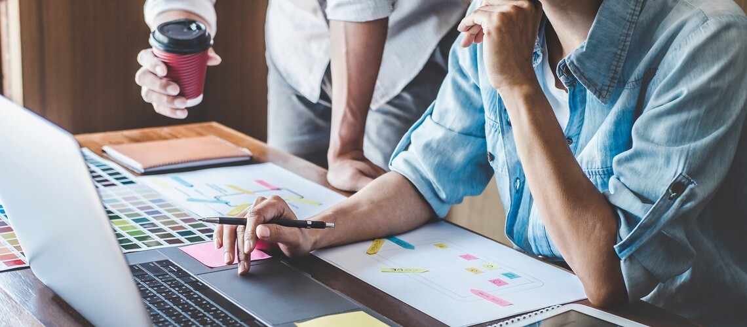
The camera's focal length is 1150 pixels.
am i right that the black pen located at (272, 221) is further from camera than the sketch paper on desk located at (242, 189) no
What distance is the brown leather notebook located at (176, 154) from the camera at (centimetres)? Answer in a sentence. In camera coordinates, the brown leather notebook located at (176, 154) has a depth of 154.3 cm.
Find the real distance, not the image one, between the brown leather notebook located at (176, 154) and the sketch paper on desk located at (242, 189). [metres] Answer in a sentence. The sketch paper on desk located at (242, 189) lies at a distance from the brown leather notebook located at (176, 154) of about 0.149 m.
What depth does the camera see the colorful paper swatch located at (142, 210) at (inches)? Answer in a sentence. The colorful paper swatch located at (142, 210) sits 52.5 in from the camera.
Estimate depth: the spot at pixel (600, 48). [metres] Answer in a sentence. The spot at pixel (600, 48) lies at roughly 1.198 m from the camera.
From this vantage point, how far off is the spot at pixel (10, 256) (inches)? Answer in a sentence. In camera coordinates, the spot at pixel (10, 256) has a depth of 46.7 in.
